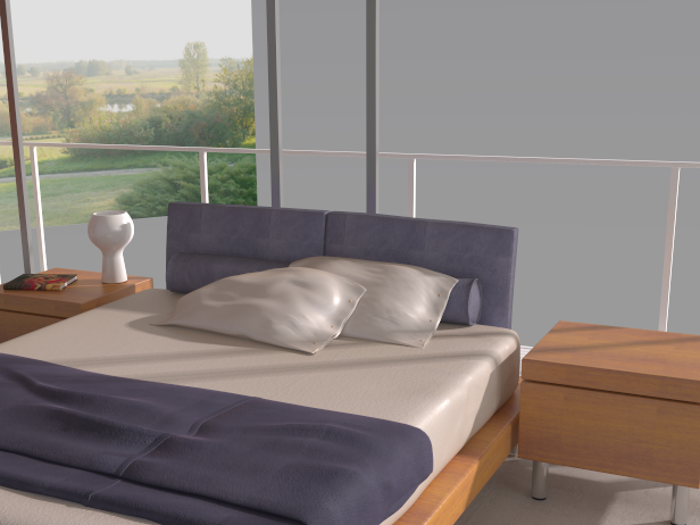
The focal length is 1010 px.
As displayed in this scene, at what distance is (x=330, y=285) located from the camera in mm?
3994

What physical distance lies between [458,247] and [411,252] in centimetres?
20

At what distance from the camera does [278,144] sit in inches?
195

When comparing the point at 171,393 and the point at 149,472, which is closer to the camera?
the point at 149,472

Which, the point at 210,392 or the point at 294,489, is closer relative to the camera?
the point at 294,489

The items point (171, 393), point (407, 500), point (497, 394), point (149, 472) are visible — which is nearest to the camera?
point (149, 472)

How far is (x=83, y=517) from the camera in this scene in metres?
2.41

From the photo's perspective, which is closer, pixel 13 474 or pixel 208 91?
pixel 13 474

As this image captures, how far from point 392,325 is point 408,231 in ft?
1.83

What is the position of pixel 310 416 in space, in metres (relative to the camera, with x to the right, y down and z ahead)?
(-0.12, 0.46, 3.02)

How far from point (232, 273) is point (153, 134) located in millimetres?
20080

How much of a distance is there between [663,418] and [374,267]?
1274mm

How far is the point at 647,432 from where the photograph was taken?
11.6 ft

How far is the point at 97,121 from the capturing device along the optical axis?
2319cm

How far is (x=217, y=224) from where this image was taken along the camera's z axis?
4675 millimetres

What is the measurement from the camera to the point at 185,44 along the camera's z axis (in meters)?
23.8

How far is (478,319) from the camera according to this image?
13.6 ft

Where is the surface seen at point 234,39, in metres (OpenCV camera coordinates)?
(-2.77, -5.32, 24.29)

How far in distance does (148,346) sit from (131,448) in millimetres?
1104

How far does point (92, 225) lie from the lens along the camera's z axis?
15.7 ft

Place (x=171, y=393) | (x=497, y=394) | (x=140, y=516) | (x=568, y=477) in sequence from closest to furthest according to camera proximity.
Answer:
1. (x=140, y=516)
2. (x=171, y=393)
3. (x=497, y=394)
4. (x=568, y=477)

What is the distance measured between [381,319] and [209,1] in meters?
21.2

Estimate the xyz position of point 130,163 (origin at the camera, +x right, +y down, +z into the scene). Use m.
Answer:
(-5.20, -2.35, 23.71)
